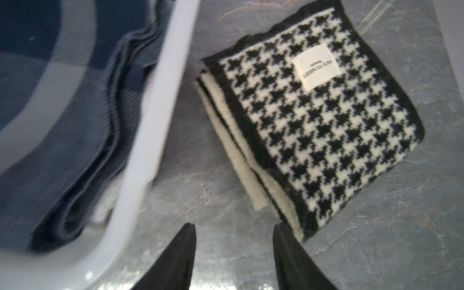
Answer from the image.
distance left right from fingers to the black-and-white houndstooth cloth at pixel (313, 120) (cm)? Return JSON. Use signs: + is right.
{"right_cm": 8.7}
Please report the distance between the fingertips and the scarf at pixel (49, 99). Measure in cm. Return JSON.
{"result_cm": 18.5}
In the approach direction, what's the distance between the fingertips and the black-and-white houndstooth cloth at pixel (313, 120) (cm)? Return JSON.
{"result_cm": 10.4}
